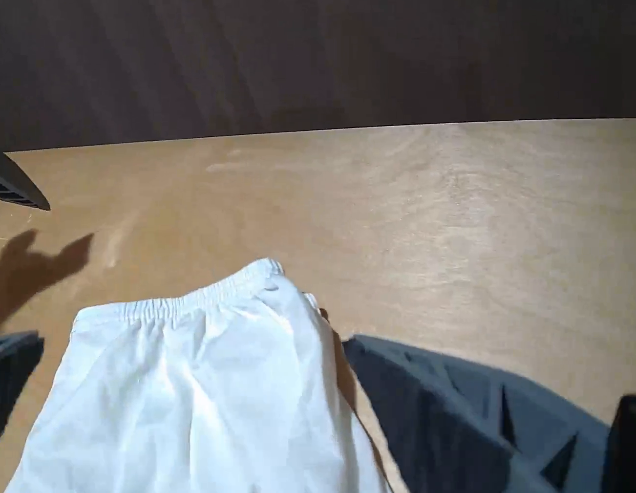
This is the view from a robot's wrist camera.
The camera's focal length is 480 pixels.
### please estimate depth for the pants at (183, 469)
Round it. Tell me briefly.
Close to 8 inches.

### Does the surface at (69, 248) appear closer to the camera than the surface at (127, 61) in this picture?
yes

### closer to camera: the surface at (539, 293) or the surface at (284, 24)? Tell me briefly.
Should be the surface at (539, 293).

### Give the depth of the surface at (584, 96) relative to the camera. Round it. Tell me briefly.
I'd estimate 33 inches.

### For this image, is the surface at (102, 473) less than 10 inches away from the camera?
yes

### The surface at (322, 342) is how far from the camera? Round it. Tell me briefly.
Approximately 9 inches.

### Using depth, how far is the surface at (69, 248) from the pants at (183, 469)? Round it. Tell me briefly.
About 9 inches, straight-line.

### Estimate the real-world distance between the surface at (284, 24) and the surface at (539, 293). Round it. Tell me briefly.
My estimate is 33 inches.

